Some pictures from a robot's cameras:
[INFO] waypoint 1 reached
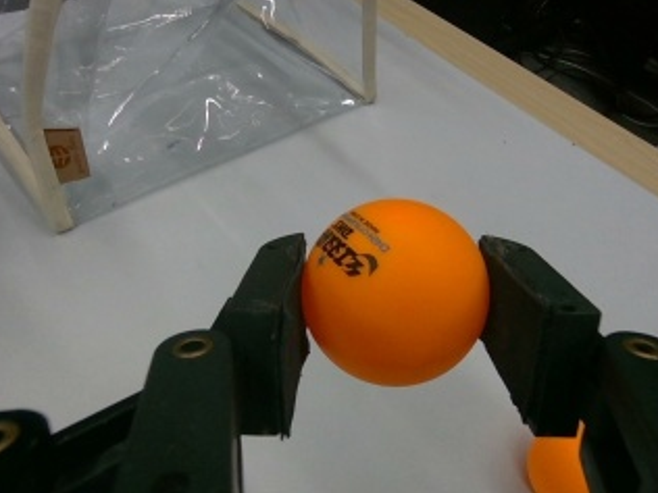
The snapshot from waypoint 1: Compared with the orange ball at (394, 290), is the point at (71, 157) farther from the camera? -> Yes.
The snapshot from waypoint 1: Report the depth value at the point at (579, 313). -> 0.067 m.
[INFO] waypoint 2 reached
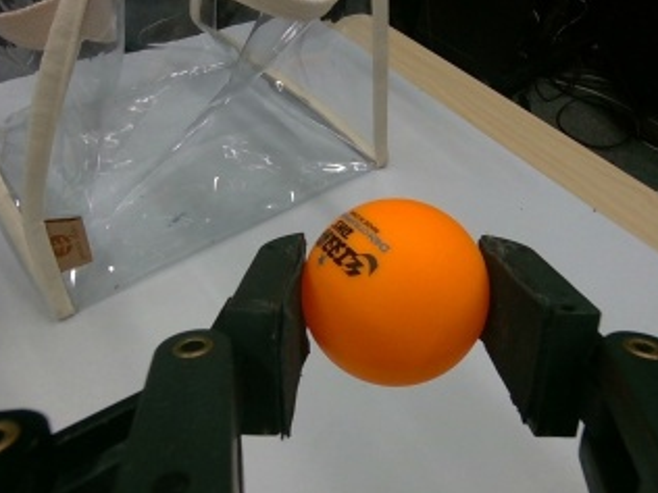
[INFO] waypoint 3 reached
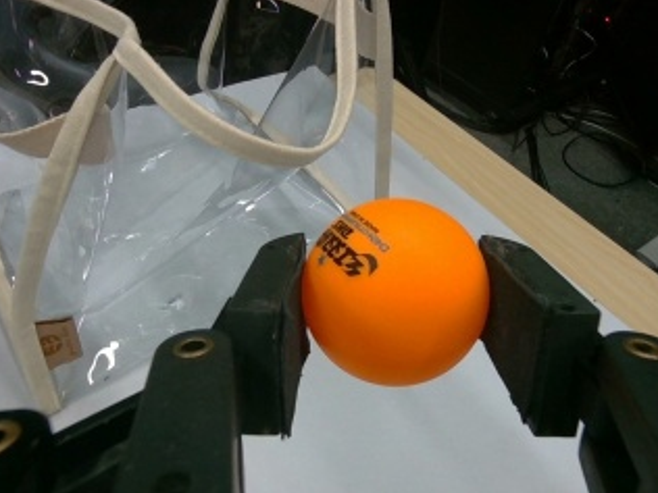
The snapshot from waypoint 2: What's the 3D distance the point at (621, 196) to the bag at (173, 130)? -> 0.389 m.
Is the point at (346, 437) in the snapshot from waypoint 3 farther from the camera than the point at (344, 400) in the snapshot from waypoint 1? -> Yes.
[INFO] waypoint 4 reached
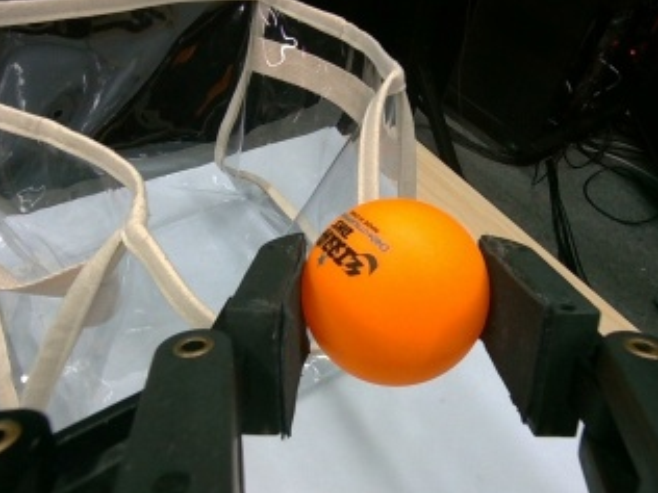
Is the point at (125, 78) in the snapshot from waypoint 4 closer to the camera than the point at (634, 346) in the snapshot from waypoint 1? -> No.
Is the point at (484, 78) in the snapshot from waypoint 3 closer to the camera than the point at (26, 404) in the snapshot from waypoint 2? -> No.
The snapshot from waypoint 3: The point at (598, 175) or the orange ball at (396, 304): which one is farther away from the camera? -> The point at (598, 175).
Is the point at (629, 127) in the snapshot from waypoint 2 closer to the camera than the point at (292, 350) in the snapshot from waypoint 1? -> No.
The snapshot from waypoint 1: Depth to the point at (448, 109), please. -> 0.375 m.
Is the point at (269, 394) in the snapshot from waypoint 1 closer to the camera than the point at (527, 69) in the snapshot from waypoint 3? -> Yes.
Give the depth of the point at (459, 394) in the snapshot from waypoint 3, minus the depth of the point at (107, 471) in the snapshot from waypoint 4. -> 0.220 m.
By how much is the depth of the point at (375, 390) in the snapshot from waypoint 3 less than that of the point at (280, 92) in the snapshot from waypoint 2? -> 0.144 m.
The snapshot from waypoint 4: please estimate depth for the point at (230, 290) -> 0.371 m.
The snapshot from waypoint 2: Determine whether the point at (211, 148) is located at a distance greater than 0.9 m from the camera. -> No.
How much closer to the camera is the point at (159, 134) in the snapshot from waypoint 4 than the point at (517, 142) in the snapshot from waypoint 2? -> 0.072 m.
